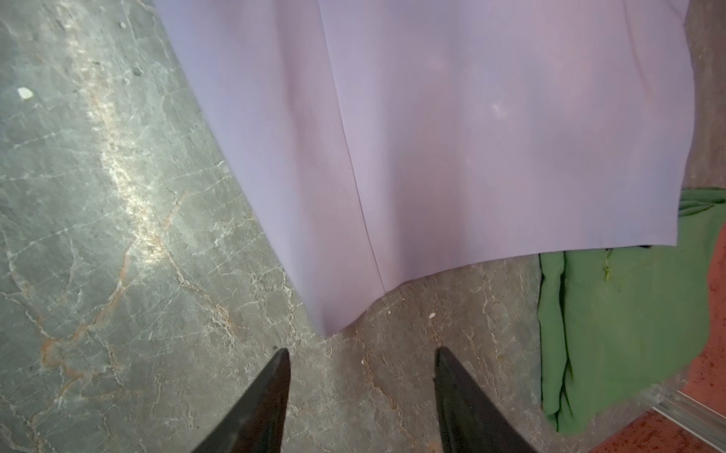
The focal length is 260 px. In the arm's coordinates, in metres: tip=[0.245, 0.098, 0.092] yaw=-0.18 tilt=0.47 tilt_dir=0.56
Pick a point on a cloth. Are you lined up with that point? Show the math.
Cloth: pixel (624, 301)
Where the gripper would land: (316, 282)
Gap right in the image: about 0.284 m
Gap up in the image: about -0.040 m
Image right, in the arm's axes = (cos(yaw), sin(yaw)) = (cos(-0.18), sin(-0.18)) = (0.984, -0.179)
Image up, in the arm's axes = (-sin(yaw), cos(yaw)) = (0.179, 0.984)
Move = gap right * image right + gap up * image up = 0.284 * (0.984, -0.179) + (-0.040) * (0.179, 0.984) = (0.272, -0.090) m
Goal = tip + move = (0.245, 0.098) + (0.272, -0.090) = (0.517, 0.008) m
Distance to move = sqrt(0.272^2 + (-0.090)^2) = 0.287 m
Lined up (within 0.02 m)? 0.287 >= 0.02, so no
